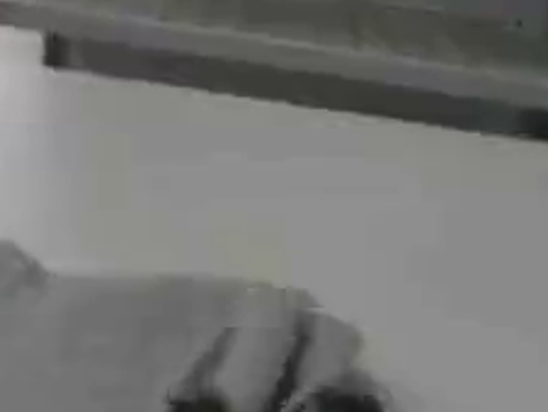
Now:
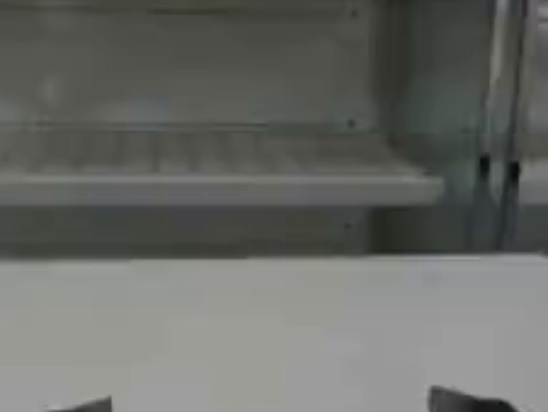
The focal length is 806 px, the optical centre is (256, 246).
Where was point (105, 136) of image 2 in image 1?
[273, 0]
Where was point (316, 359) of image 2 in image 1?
[488, 222]
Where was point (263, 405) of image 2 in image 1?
[437, 250]
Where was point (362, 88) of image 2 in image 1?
out of view
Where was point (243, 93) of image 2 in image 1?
out of view
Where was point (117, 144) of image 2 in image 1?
[285, 9]
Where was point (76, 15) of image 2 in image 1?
out of view
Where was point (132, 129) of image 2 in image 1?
out of view
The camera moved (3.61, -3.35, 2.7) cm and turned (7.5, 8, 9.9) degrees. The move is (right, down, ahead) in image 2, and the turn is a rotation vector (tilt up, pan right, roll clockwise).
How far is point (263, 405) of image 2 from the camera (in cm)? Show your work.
Match in image 1: (437, 250)
Lens distortion: small
Corrected for the turn = (437, 250) rotated by (-7.5, -8, -9.9) degrees = (330, 333)
Shift in y = 333 - 405 = -72 px
Pixels from centre = 333 - 246 = 87 px
Depth = (focal length × move down - pixels from centre × move ahead) / shift = (806 × (-3.35) - 87 × 2.7) / (-72) = (-2700.1 - 234.9) / (-72) = -2935 / (-72) = 40.8 cm
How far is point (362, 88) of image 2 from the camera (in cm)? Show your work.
Match in image 1: out of view, so can't triangulate
Depth ≈ 150.6 cm
